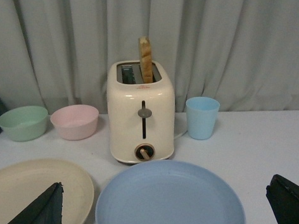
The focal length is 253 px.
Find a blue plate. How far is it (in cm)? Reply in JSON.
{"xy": [170, 216], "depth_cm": 40.3}
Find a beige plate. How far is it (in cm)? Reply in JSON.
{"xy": [1, 200], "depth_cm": 43.9}
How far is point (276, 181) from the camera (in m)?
0.095
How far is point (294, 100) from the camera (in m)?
0.704
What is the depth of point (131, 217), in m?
0.403
